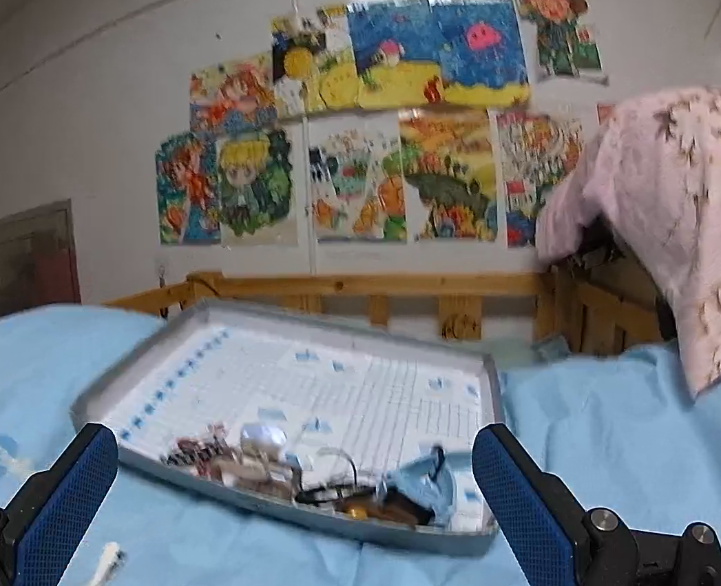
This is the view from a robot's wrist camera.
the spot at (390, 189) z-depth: 113.6 centimetres.
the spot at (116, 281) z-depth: 137.4 centimetres.
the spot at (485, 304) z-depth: 110.4 centimetres.
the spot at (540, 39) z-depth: 97.2 centimetres.
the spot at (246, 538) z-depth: 24.0 centimetres.
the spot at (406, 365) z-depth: 45.6 centimetres.
